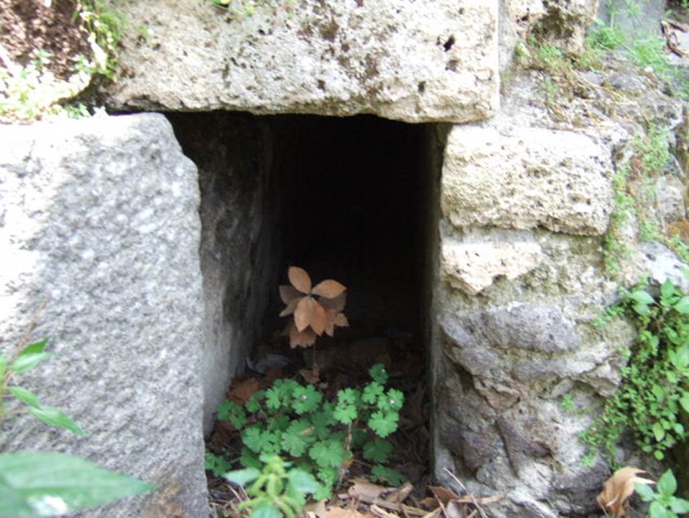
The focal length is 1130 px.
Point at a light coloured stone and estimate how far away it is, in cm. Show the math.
Location: (527, 179)
Endpoints: (443, 170), (611, 189)
Size in the image = √((611 − 443)² + (189 − 170)²) = 169 px
Physical size ≈ 15.5 cm
Distance = focal length × physical size ÷ size in the image = 1130 × 15.5 ÷ 169 = 103.6 cm
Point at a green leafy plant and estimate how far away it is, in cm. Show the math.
Location: (319, 427)
Endpoints: (219, 419), (397, 426)
Size in the image = √((397 − 219)² + (426 − 419)²) = 178 px
Physical size ≈ 18.4 cm
Distance = focal length × physical size ÷ size in the image = 1130 × 18.4 ÷ 178 = 116.8 cm
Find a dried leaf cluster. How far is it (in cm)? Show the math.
Location: (311, 308)
Endpoints: (305, 270), (315, 342)
Size in the image = √((315 − 305)² + (342 − 270)²) = 73 px
Physical size ≈ 7.7 cm
Distance = focal length × physical size ÷ size in the image = 1130 × 7.7 ÷ 73 = 119.2 cm
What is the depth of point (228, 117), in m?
1.22
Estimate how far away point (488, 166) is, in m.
1.03
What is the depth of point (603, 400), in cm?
107.3
